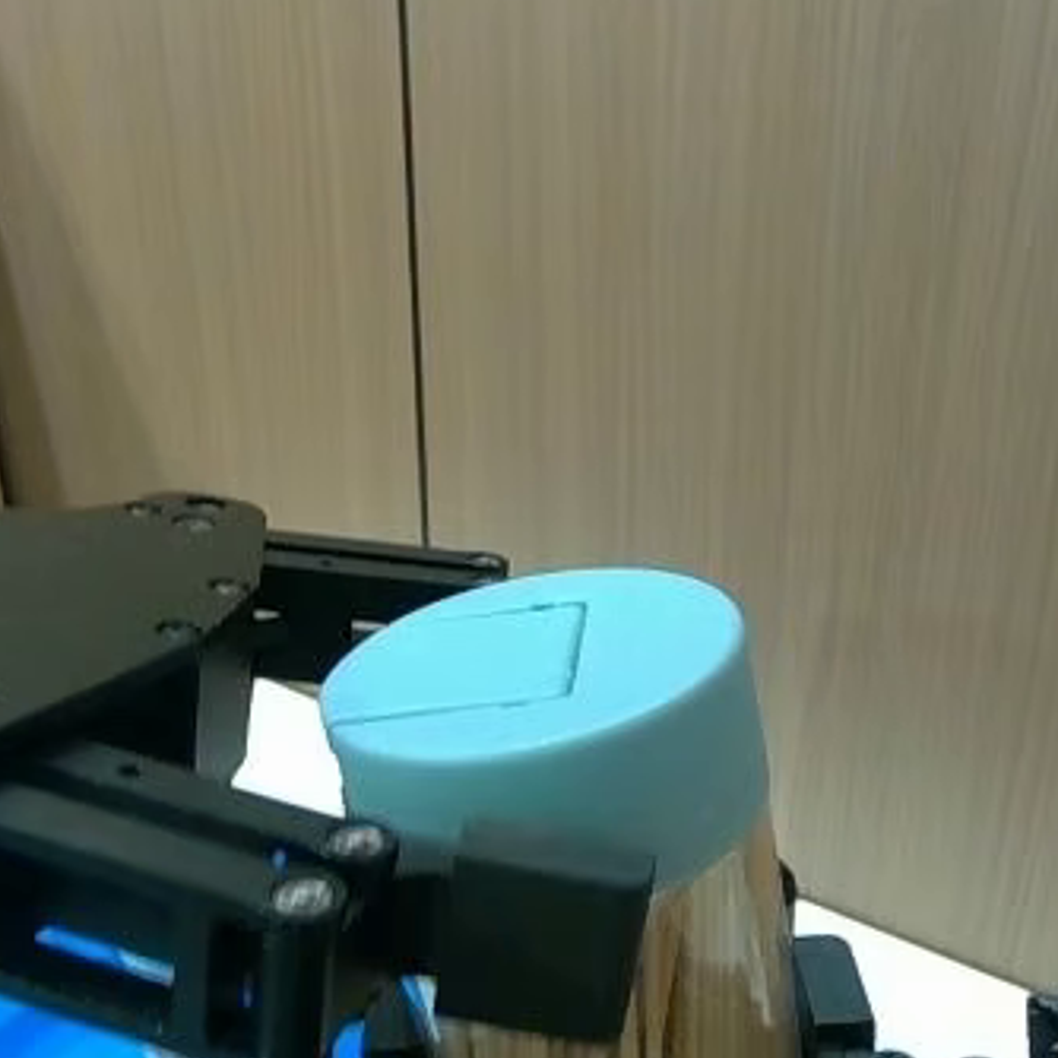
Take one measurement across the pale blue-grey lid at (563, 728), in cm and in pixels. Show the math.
Real size: about 4.3 cm
Edges: (327, 728), (761, 728)
Size in pixels = 761 - 327 = 434 px
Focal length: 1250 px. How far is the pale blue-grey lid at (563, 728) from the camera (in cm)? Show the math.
Distance = focal length * real size / size in pixels = 1250 * 4.3 / 434 = 12.4 cm
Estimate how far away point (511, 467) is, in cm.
63.2
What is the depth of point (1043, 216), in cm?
44.6
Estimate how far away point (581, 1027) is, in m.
0.105
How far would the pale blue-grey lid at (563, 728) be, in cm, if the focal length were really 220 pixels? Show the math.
Distance = focal length * real size / size in pixels = 220 * 4.3 / 434 = 2.2 cm
